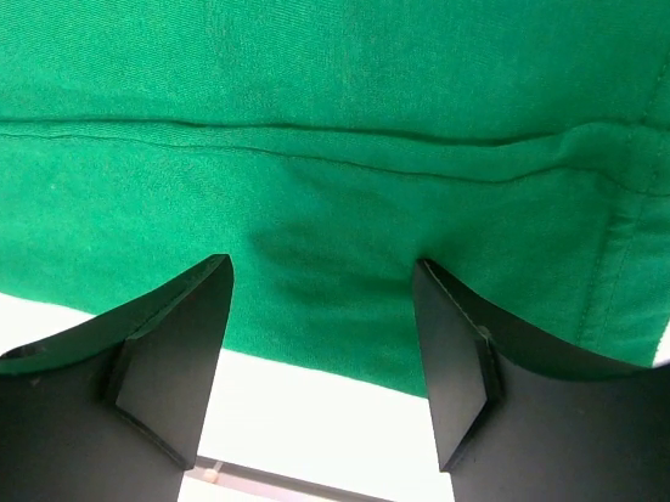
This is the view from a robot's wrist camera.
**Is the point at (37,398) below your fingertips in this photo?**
Yes.

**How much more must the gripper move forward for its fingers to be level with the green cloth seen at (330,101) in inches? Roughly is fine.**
About 1 in.

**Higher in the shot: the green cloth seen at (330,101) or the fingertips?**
The green cloth seen at (330,101).

